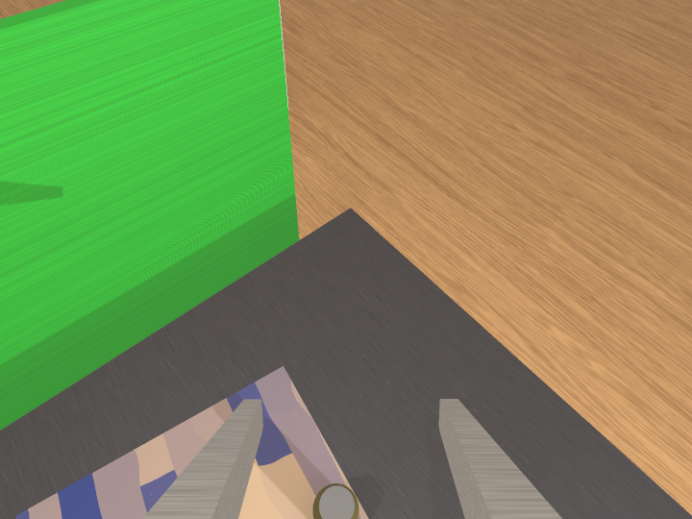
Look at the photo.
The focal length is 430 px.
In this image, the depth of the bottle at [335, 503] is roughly 14.3in.
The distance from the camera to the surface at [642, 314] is 64.7in.
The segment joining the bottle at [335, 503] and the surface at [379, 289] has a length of 12.9in.
